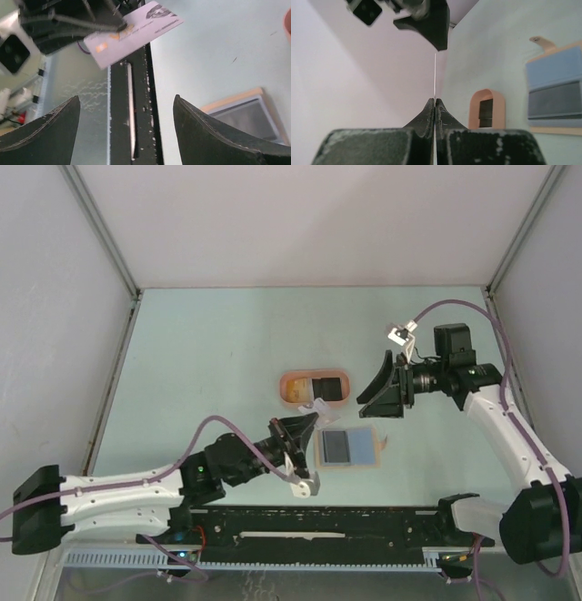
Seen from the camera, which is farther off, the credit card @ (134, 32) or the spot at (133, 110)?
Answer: the spot at (133, 110)
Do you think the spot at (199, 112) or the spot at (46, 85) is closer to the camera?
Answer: the spot at (199, 112)
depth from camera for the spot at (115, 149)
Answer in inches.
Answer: 18.3 inches
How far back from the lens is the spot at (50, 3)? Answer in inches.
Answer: 8.9 inches
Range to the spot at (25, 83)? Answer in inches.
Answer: 34.9 inches
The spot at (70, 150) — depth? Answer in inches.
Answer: 4.8 inches
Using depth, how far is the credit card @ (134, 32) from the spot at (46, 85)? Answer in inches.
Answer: 27.7 inches
